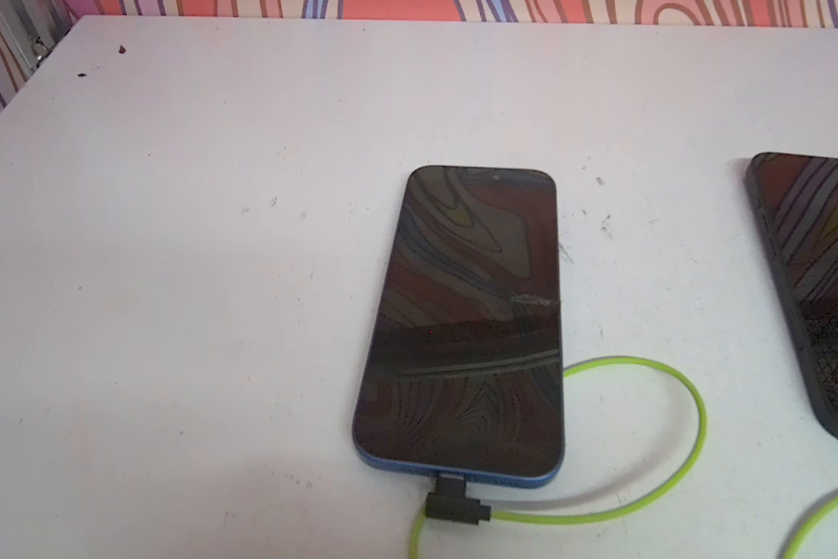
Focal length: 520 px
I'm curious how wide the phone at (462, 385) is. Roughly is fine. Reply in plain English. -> I'd say 7 centimeters.
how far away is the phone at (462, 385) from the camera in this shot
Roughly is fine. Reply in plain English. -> It's about 19 centimeters away.
